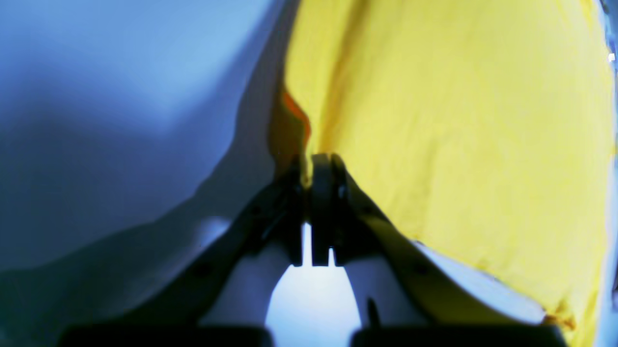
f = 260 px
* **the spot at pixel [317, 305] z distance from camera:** 14.4 centimetres
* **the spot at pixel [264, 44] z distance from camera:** 13.6 centimetres
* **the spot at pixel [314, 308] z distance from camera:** 14.3 centimetres
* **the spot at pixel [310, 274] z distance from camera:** 14.3 centimetres
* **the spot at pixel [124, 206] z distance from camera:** 10.6 centimetres
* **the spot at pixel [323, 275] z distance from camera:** 14.7 centimetres
